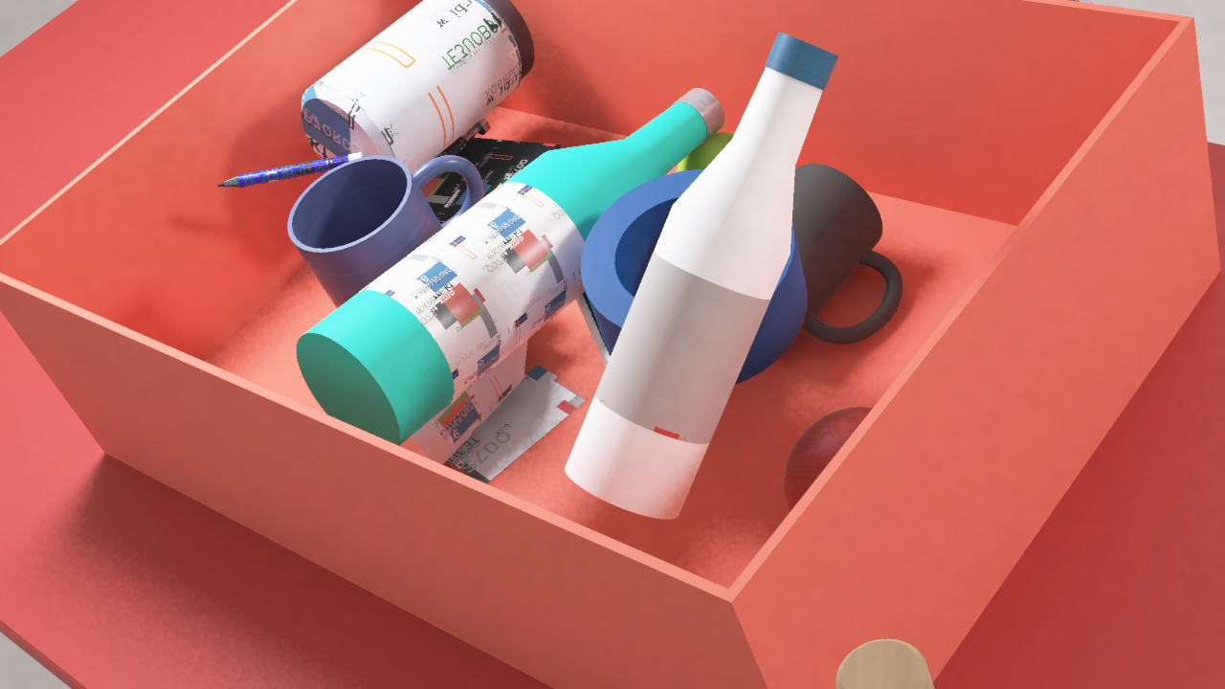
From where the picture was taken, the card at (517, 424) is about 103.8 centimeters away.
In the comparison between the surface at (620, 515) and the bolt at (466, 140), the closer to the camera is the surface at (620, 515).
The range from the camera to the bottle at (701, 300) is 78.2 centimeters.
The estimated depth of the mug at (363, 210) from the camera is 106.0 centimeters.
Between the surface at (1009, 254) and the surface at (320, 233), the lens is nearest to the surface at (1009, 254).
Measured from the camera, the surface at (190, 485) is 106.8 centimeters away.
